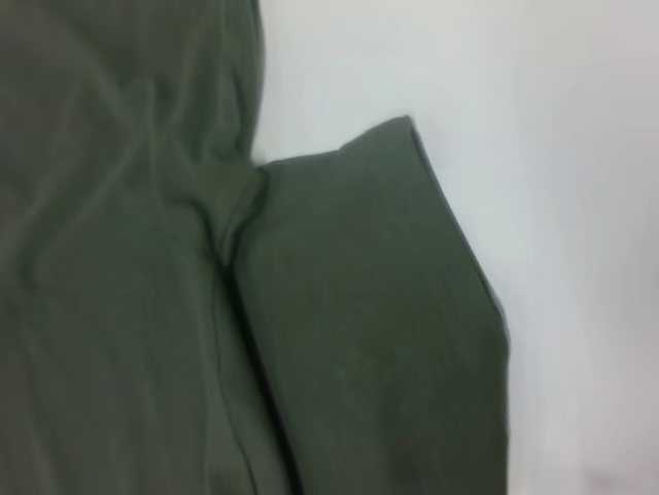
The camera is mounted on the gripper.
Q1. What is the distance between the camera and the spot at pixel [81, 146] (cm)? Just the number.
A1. 33.3

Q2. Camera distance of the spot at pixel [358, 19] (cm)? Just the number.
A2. 30.1

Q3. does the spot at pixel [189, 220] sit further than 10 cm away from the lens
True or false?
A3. true

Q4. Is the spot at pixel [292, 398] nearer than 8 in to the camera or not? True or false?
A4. false

